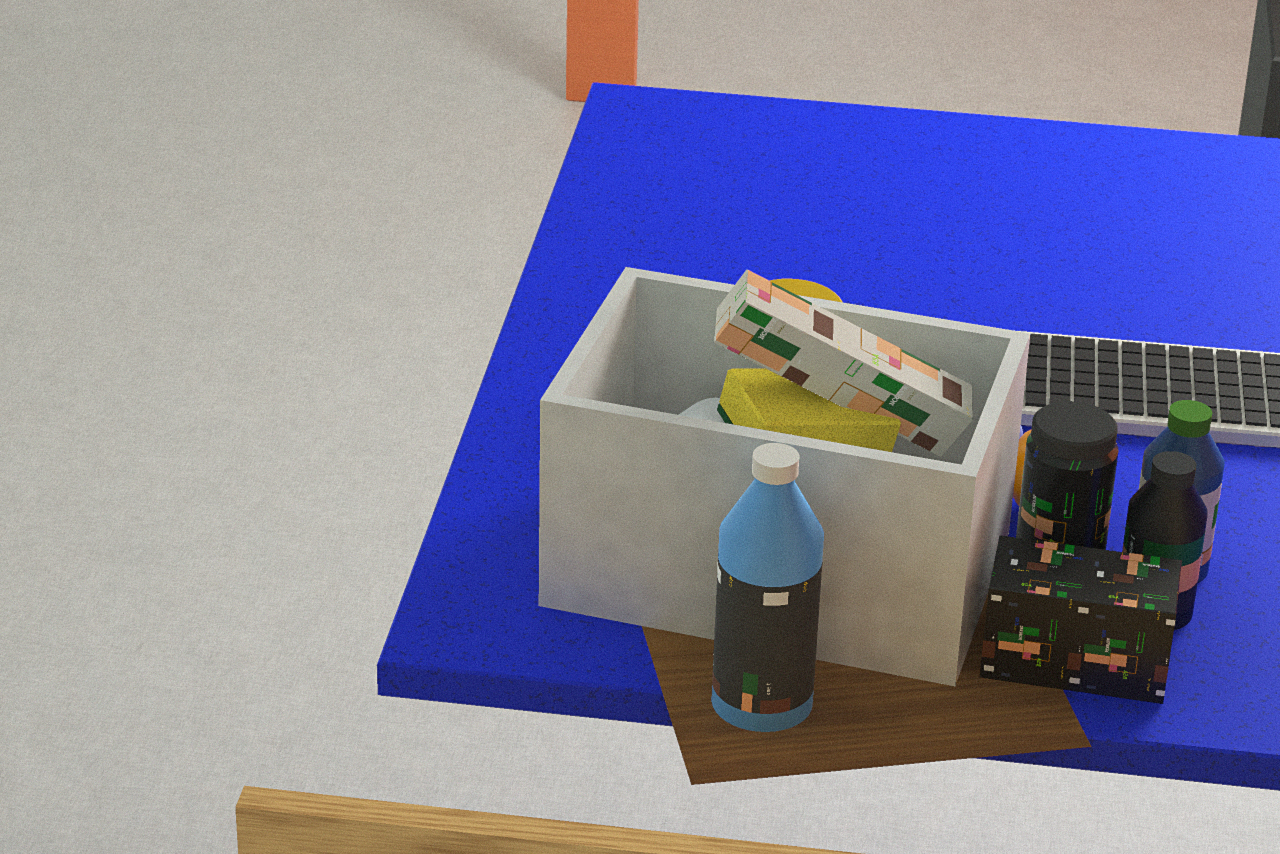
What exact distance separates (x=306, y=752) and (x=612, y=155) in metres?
0.936

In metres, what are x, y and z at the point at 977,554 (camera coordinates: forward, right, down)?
(2.014, 0.230, 0.087)

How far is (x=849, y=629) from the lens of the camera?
2.022m

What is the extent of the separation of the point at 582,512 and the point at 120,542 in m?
1.740

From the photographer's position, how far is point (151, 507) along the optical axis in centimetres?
373.6

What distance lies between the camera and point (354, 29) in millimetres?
5006

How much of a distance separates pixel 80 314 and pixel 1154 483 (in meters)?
2.406

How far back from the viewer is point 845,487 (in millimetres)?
1965

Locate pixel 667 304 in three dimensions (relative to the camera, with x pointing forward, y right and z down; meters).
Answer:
(2.157, 0.020, -0.089)

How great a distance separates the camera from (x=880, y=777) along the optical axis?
10.840 feet

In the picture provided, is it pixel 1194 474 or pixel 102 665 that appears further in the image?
pixel 102 665

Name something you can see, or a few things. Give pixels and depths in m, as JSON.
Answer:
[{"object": "bottle", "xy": [767, 599], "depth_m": 1.915}, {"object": "jar", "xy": [1069, 475], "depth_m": 2.032}]

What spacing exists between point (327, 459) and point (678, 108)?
46.88 inches

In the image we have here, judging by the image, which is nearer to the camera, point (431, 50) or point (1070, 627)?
point (1070, 627)

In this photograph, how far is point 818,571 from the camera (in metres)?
1.928

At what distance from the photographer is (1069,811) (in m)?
3.261

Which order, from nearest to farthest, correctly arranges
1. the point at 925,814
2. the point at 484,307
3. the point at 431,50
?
1. the point at 925,814
2. the point at 484,307
3. the point at 431,50

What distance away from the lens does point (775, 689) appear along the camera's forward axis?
76.93 inches
